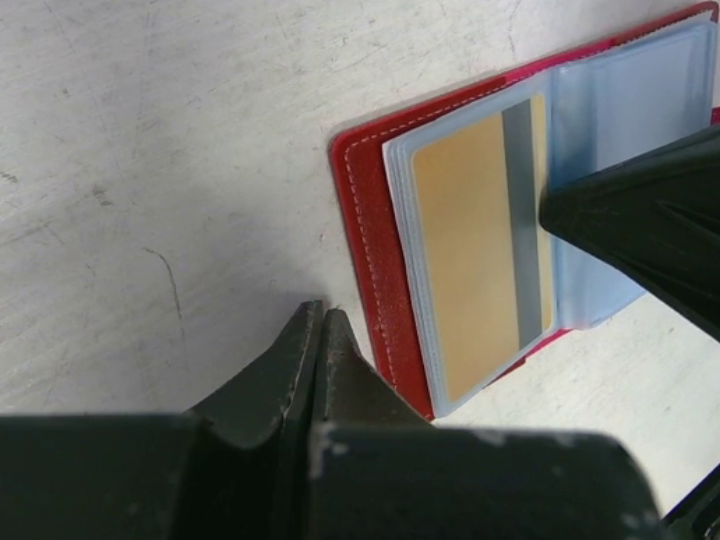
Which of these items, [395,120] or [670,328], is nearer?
[395,120]

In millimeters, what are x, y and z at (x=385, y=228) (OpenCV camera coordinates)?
(7, -11, 149)

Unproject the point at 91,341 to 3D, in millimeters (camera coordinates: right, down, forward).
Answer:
(-61, 16, 123)

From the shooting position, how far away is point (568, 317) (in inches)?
7.82

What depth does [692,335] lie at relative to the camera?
276 mm

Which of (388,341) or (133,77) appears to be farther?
(388,341)

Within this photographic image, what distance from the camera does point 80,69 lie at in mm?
103

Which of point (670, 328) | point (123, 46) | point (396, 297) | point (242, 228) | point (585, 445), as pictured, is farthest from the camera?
point (670, 328)

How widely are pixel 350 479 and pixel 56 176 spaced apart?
0.102 metres

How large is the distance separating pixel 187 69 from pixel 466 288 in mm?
100

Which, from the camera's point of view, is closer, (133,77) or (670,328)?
(133,77)

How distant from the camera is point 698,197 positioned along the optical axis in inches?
5.44

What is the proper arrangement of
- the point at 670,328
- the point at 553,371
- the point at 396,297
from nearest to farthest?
the point at 396,297
the point at 553,371
the point at 670,328

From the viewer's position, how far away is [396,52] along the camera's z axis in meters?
0.138

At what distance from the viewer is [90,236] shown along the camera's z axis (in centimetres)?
11.5

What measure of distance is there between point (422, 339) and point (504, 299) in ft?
0.109

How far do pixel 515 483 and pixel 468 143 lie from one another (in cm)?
12.9

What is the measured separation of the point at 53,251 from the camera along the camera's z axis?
0.112m

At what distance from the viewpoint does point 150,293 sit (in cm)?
12.6

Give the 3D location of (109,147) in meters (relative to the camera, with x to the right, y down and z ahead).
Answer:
(-0.052, -0.025, 0.111)

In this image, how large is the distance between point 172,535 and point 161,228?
98 millimetres

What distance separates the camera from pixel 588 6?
0.546ft

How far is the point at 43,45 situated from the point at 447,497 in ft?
0.355
